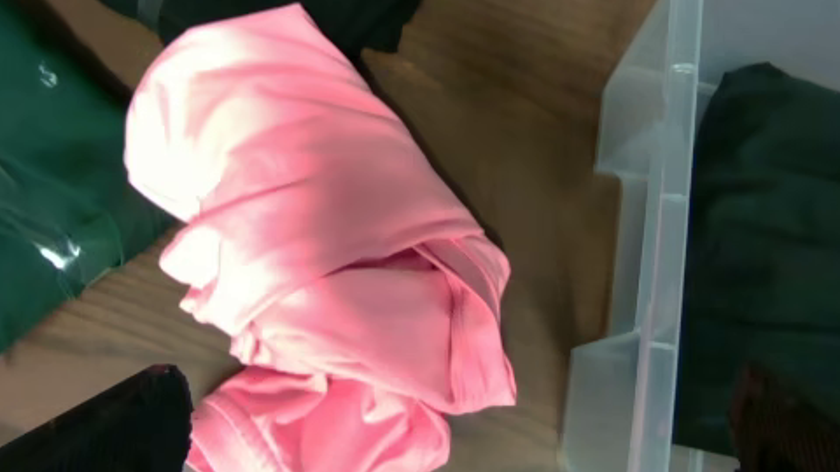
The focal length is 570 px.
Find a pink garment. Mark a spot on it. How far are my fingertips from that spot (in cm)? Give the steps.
Where the fingertips would meet: at (443, 390), depth: about 9.5 cm
Pink garment: at (333, 256), depth: about 24.6 cm
Forward = object depth - fingertip depth = 24.6 - 9.5 = 15.1 cm
Right of the fingertips: about -4.9 cm
Down from the fingertips: about -0.5 cm
Distance = sqrt(forward^2 + right^2 + down^2) = sqrt(15.1^2 + (-4.9)^2 + (-0.5)^2) = 15.9 cm
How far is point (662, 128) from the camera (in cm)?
20.4
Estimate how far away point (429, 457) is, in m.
0.257
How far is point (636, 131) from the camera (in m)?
0.270
